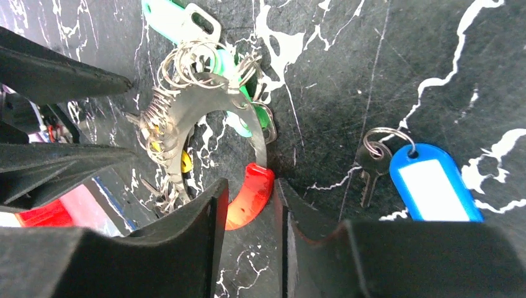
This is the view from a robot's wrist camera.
Operator: State the position of the blue-tagged key relative to the fingertips of the gripper as x, y, z values in cm, with the camera axes being x right, y up, z backward.
Robot: (7.1, 0.2, 5.1)
Operator: Assuming camera axes x right, y up, z backward, what's the position vector of the red plastic segment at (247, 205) with respect to the gripper fingertips, in cm?
Robot: (-0.2, -1.5, -1.6)
